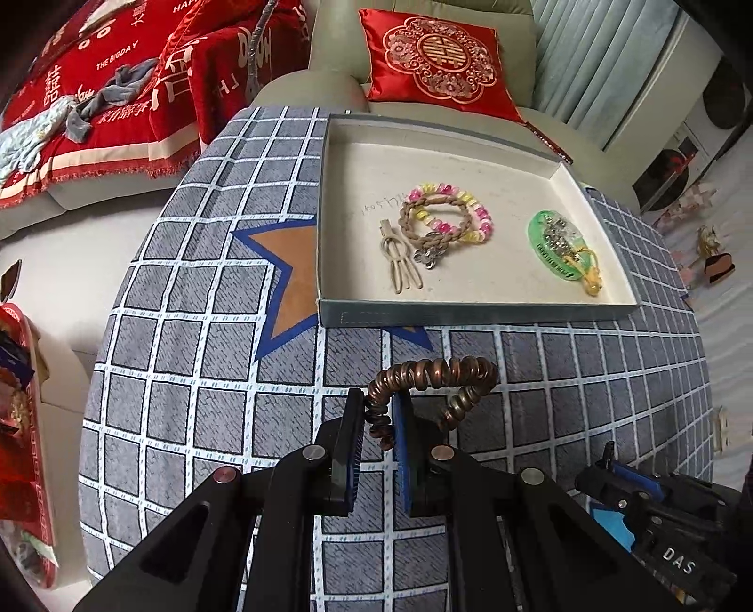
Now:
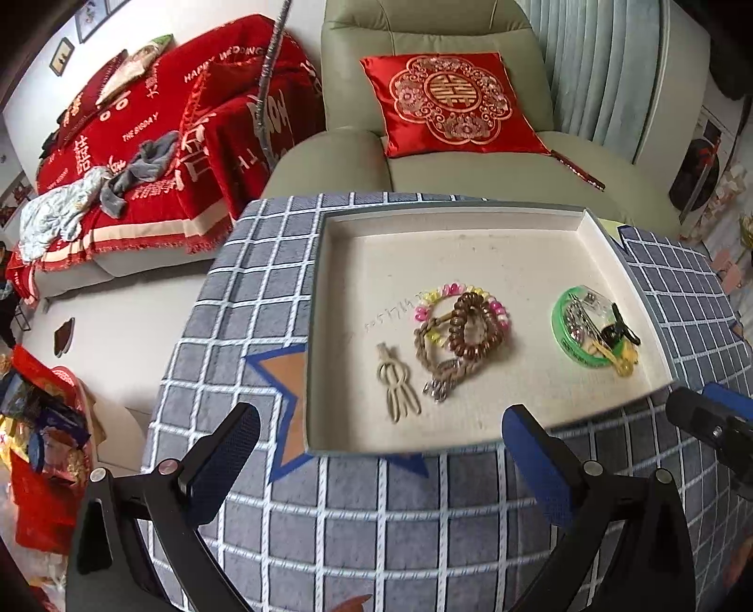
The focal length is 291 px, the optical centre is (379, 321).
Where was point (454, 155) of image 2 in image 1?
[434, 107]
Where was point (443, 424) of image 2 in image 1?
[444, 299]
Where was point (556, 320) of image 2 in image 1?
[532, 232]
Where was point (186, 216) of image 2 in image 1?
[154, 138]
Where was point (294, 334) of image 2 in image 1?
[291, 212]
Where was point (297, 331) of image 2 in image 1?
[294, 209]
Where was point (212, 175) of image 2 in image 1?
[189, 97]
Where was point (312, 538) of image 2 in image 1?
[308, 424]
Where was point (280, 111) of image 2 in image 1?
[265, 48]
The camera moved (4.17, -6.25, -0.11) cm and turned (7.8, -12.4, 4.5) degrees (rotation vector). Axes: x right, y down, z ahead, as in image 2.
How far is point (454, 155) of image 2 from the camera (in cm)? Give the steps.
Same point in image 1: (434, 107)
Lens distortion: too large to triangulate
Depth by eye ~ 56.2 cm
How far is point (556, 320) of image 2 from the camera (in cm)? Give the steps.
Same point in image 1: (532, 232)
Lens distortion: too large to triangulate
Depth by eye ~ 20.3 cm
